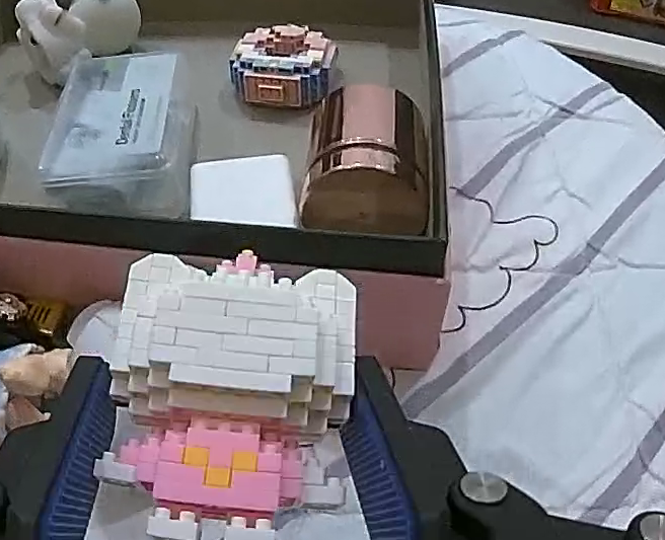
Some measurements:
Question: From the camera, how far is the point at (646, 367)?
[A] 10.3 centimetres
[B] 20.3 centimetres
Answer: [B]

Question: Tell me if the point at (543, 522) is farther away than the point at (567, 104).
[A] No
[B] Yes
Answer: [A]

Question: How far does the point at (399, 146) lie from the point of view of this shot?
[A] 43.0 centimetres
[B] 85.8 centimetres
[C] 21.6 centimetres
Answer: [C]

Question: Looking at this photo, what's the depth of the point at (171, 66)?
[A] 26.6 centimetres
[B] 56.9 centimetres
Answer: [A]

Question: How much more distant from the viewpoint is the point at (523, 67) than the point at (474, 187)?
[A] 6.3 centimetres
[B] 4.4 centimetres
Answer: [A]

